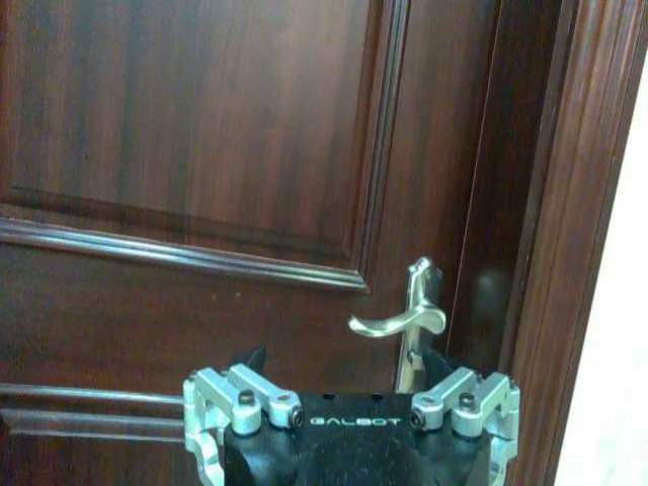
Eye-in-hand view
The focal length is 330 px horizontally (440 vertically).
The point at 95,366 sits 37.4 centimeters from the camera.
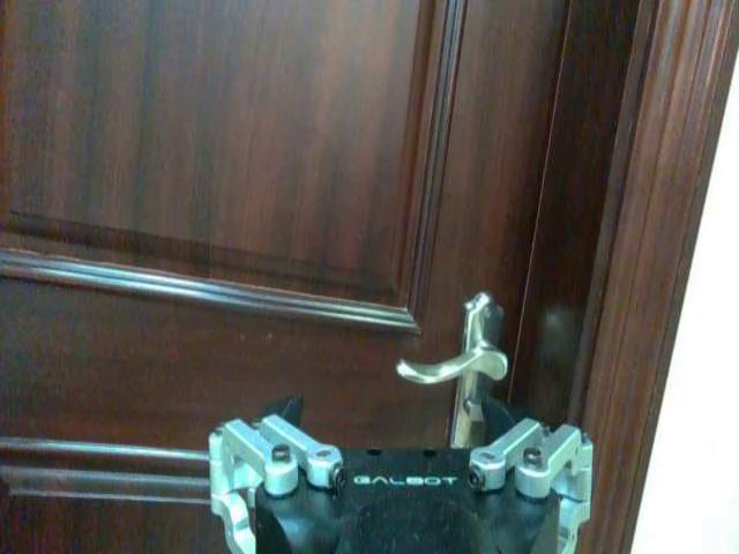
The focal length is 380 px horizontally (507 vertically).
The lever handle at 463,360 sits 37.8 centimeters from the camera.
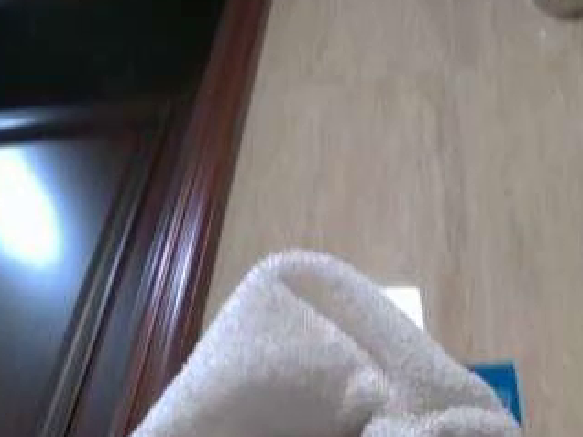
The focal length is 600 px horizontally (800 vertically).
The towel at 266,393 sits 22.4 centimeters from the camera.
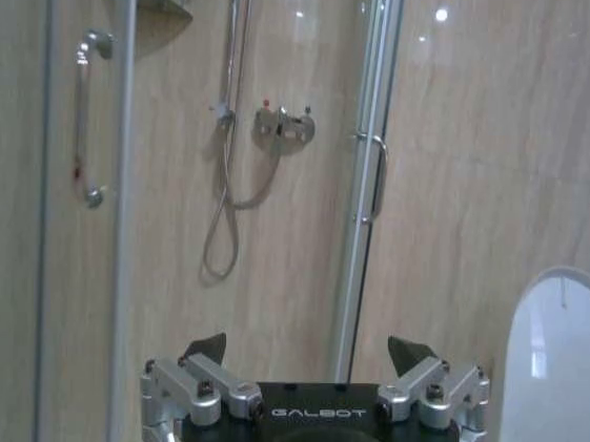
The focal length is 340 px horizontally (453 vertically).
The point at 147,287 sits 118.0 centimeters from the camera.
